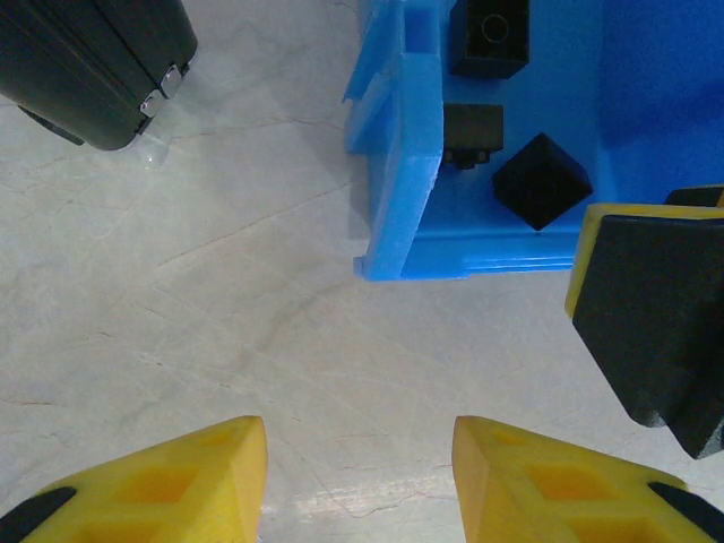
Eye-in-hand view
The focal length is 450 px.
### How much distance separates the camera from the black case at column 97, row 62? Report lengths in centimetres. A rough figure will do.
13 centimetres.

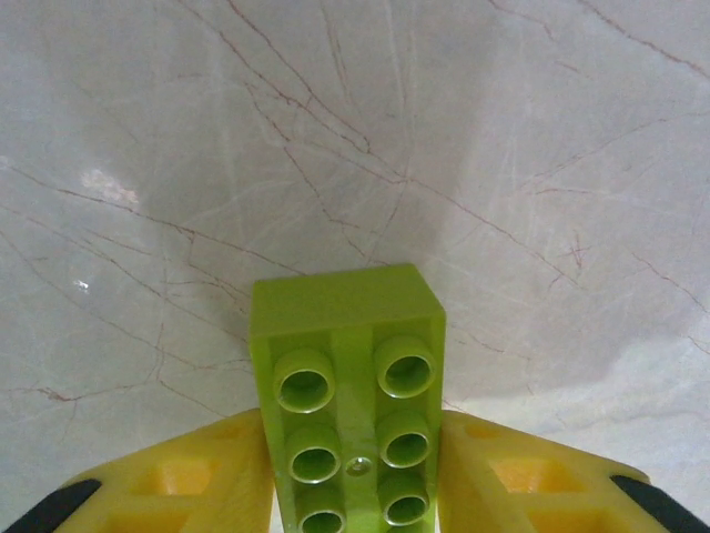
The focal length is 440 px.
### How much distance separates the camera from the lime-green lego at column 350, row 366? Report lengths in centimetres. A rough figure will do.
7 centimetres.

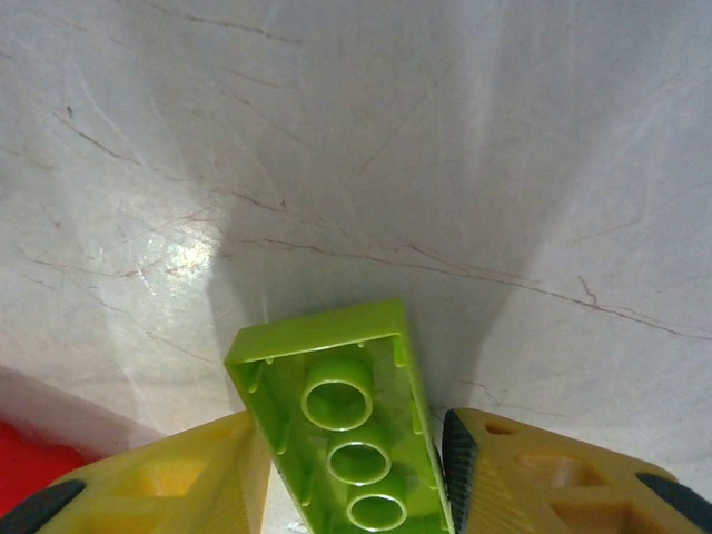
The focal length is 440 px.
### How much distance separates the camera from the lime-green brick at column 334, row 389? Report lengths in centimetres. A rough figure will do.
8 centimetres.

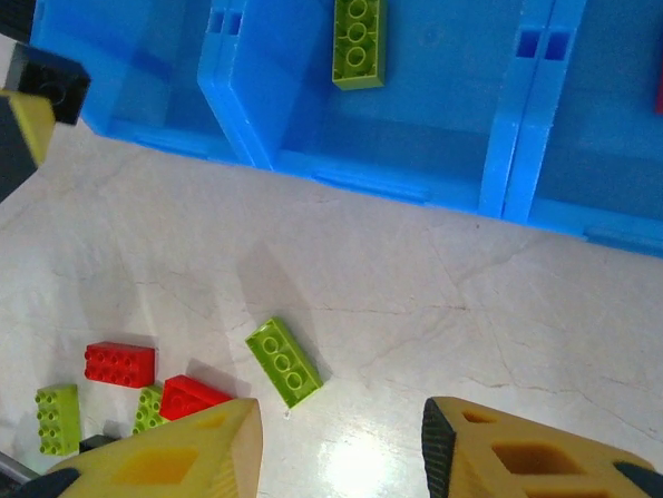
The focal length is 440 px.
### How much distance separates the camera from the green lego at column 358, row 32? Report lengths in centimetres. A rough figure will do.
30 centimetres.

